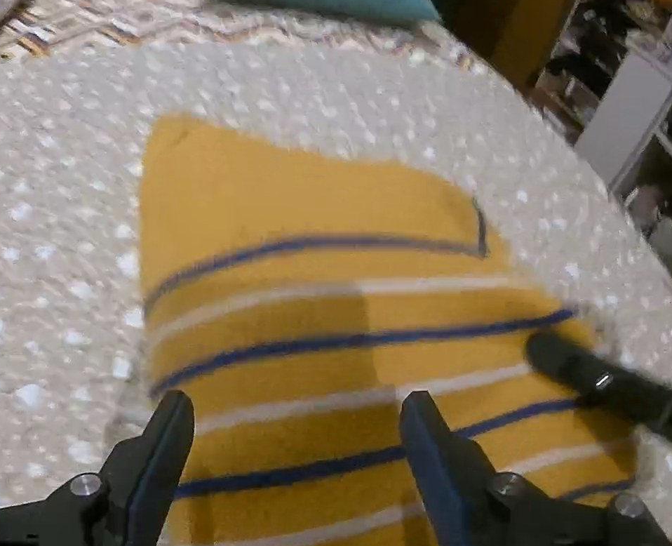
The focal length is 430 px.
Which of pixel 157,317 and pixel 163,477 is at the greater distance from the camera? pixel 157,317
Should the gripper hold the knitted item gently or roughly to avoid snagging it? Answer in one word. Gently
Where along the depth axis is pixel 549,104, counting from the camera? approx. 215.3cm
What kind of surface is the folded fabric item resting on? It is resting on a pale, greyish-beige cover with white flecks, which looks like a bedspread.
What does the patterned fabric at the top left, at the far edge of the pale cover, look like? It has a multicoloured zigzag pattern.
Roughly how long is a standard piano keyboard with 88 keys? About 1.2 metres
